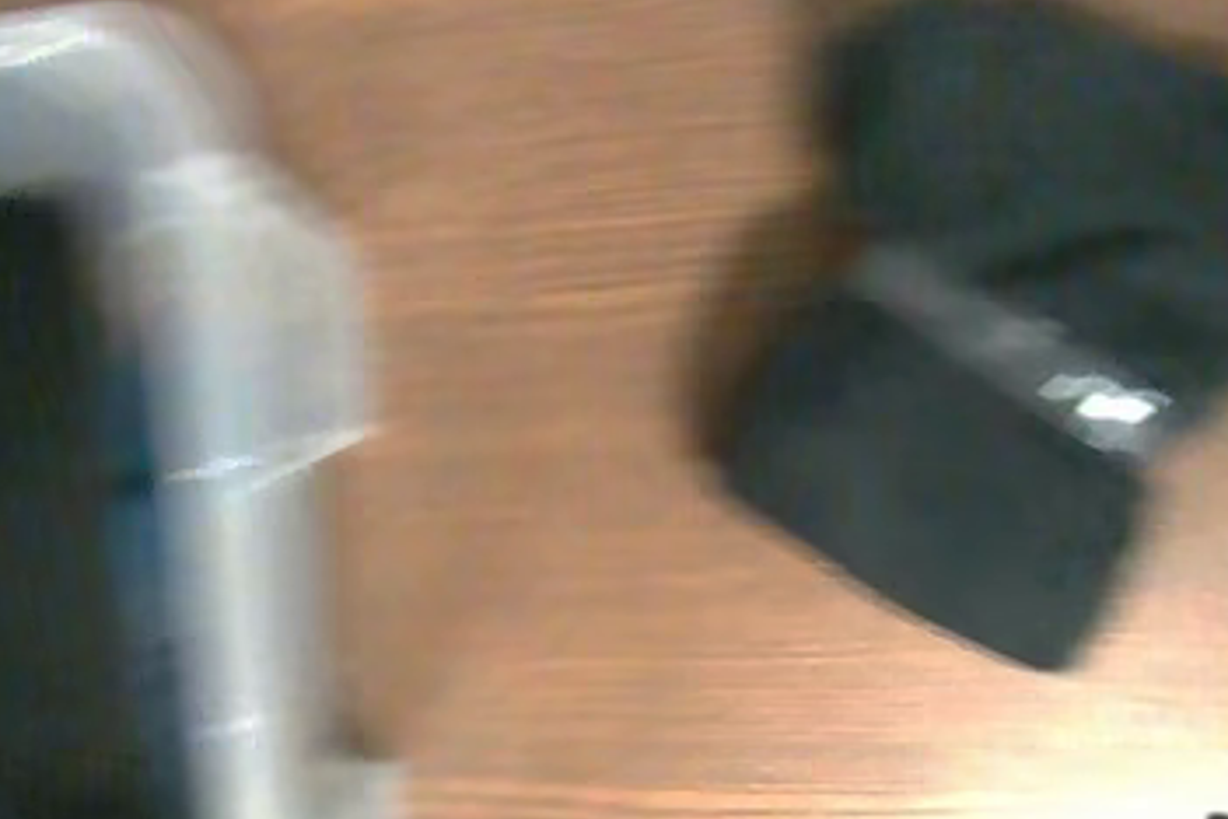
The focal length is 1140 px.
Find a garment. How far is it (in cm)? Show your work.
Location: (1103, 243)
Opposite edges: (822, 550), (1164, 50)
Size in the image = √((1164 - 822)² + (550 - 50)²) = 606 px
Physical size ≈ 15.3 cm
Distance from the camera = focal length · physical size / size in the image = 1140 · 15.3 / 606 = 28.8 cm
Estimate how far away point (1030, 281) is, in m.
0.273
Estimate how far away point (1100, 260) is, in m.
0.273
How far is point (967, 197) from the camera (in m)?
0.271
